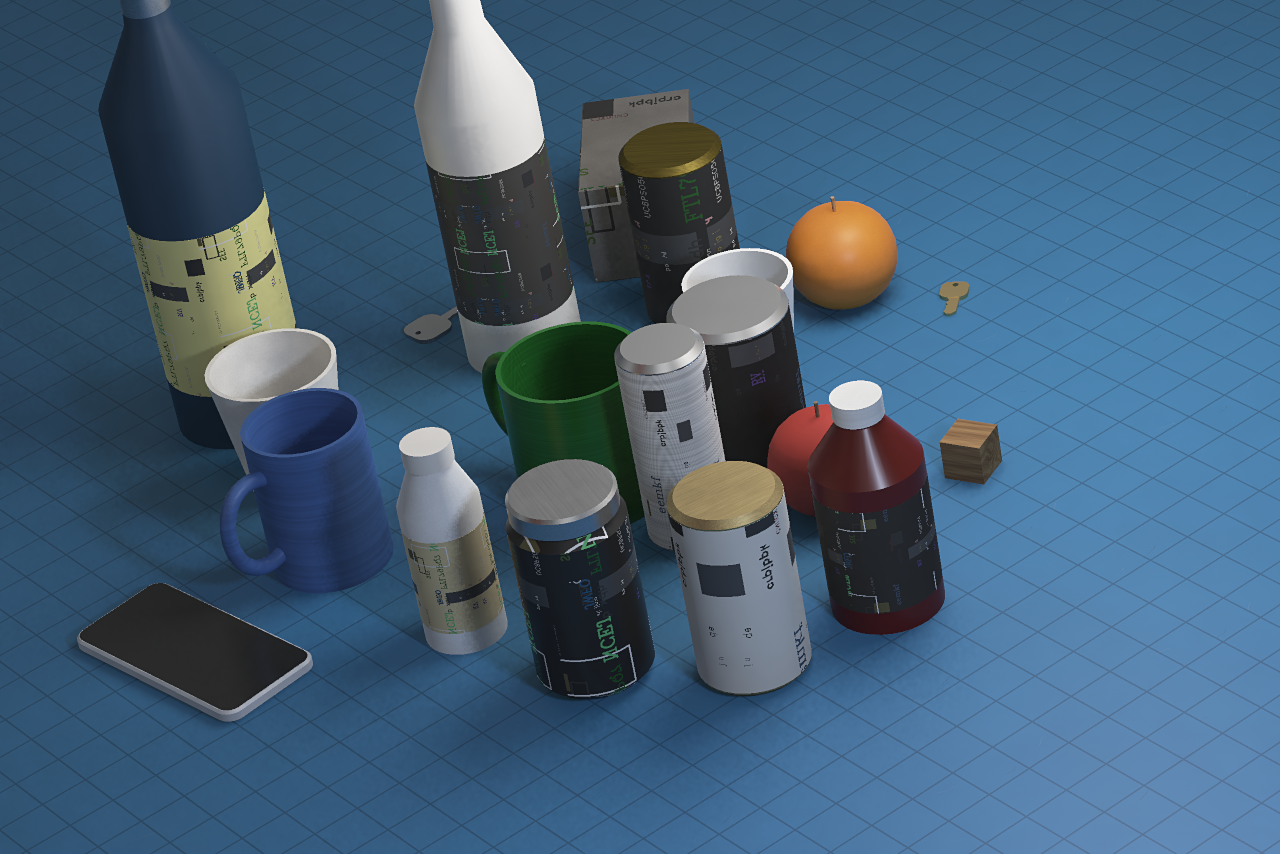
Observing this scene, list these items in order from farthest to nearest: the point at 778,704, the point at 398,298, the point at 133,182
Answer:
the point at 398,298 > the point at 133,182 > the point at 778,704

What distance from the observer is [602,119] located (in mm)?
3026

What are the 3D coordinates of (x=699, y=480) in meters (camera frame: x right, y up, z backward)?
(0.033, -0.030, -2.552)

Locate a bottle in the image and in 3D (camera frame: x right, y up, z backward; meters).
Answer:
[874, 517], at (0.132, -0.051, -2.566)

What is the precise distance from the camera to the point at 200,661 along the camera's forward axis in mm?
2683

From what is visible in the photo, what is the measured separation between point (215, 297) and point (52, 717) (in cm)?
30.6

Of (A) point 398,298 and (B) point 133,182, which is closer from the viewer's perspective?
(B) point 133,182

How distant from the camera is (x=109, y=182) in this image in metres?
3.212

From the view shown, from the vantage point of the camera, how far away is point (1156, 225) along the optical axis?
2937 millimetres

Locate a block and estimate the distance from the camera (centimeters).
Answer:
(970, 451), 271.2 centimeters

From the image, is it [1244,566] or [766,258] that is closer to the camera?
[1244,566]

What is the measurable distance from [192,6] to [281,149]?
256mm

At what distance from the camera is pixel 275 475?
2.695 meters

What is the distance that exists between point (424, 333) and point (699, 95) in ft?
1.080

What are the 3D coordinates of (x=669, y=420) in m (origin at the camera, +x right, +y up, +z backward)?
(0.017, 0.004, -2.655)

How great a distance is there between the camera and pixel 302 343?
2.833 metres

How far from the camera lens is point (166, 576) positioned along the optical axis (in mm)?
2780

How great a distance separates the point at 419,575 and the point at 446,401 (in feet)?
0.910

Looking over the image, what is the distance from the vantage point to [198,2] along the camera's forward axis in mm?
3426
